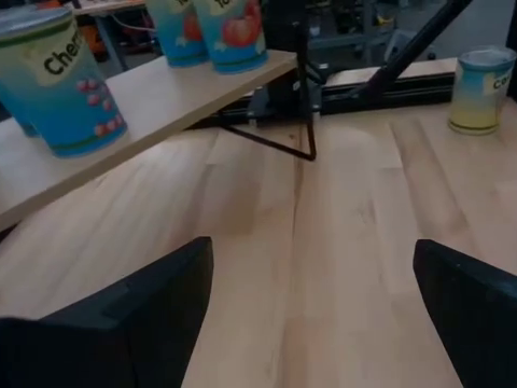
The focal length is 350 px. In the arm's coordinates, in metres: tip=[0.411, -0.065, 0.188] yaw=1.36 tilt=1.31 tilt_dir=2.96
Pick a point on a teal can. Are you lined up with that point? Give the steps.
Teal can: pixel (228, 16)
Going straight down, the gripper lands: below the picture
Gap right in the picture ~ -0.067 m
Gap up in the picture ~ 0.313 m
Picture right, in the arm's axes = (cos(yaw), sin(yaw)) = (cos(1.36), sin(1.36)) = (0.209, 0.978)
Picture up, in the arm's axes = (-sin(yaw), cos(yaw)) = (-0.978, 0.209)
Move = gap right * picture right + gap up * picture up = -0.067 * (0.209, 0.978) + 0.313 * (-0.978, 0.209) = (-0.320, 0.000) m
New position = tip + move = (0.411, -0.065) + (-0.320, 0.000) = (0.091, -0.065) m
Length of the move = sqrt((-0.320)**2 + 0.000**2) = 0.320 m
Lined up (within 0.02 m)? 0.320 >= 0.02, so no
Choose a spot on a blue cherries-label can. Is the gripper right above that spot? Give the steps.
Blue cherries-label can: pixel (487, 63)
Going straight down, the gripper lands: below the picture
Gap right in the picture ~ 0.228 m
Gap up in the picture ~ 0.365 m
Picture right, in the arm's axes = (cos(yaw), sin(yaw)) = (cos(1.36), sin(1.36)) = (0.209, 0.978)
Picture up, in the arm's axes = (-sin(yaw), cos(yaw)) = (-0.978, 0.209)
Move = gap right * picture right + gap up * picture up = 0.228 * (0.209, 0.978) + 0.365 * (-0.978, 0.209) = (-0.309, 0.299) m
New position = tip + move = (0.411, -0.065) + (-0.309, 0.299) = (0.102, 0.234) m
Length of the move = sqrt((-0.309)**2 + 0.299**2) = 0.430 m
Lined up (within 0.02 m)? 0.430 >= 0.02, so no
